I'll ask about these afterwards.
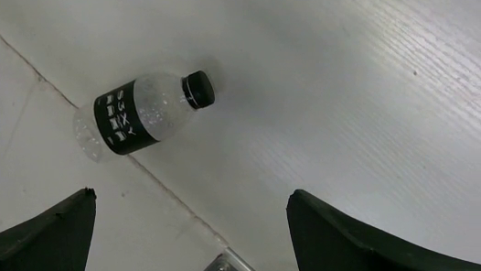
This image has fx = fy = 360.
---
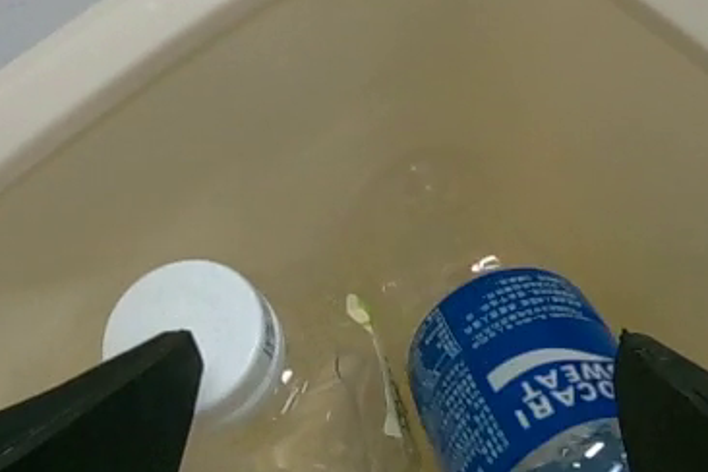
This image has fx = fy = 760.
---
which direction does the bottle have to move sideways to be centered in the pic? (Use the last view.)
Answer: left
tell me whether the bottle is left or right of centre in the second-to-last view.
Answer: left
